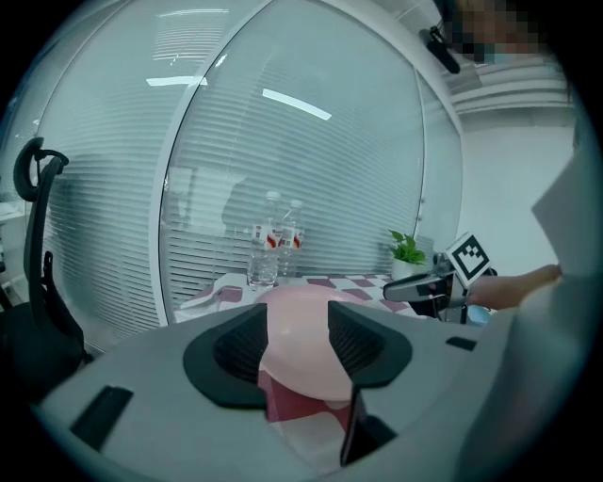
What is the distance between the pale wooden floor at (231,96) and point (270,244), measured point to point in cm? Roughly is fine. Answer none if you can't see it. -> none
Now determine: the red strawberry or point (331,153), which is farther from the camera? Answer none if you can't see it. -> none
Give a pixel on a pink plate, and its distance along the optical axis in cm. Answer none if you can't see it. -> (302,324), 24 centimetres
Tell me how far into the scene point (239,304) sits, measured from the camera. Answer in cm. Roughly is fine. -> 25 centimetres.
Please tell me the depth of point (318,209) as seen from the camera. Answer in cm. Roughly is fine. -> Its depth is about 47 centimetres.
